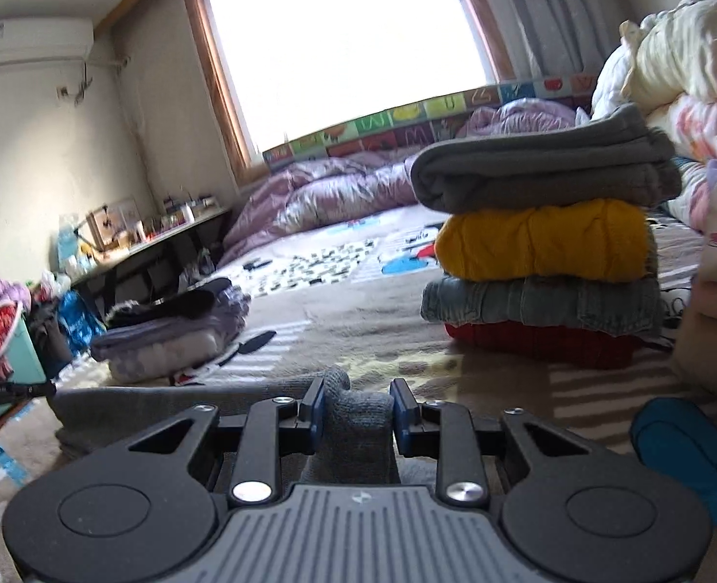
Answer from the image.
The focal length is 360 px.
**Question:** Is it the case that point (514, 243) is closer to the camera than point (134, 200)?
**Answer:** Yep.

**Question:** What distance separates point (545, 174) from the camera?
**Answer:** Around 253 mm.

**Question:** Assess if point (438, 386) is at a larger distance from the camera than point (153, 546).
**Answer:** Yep.

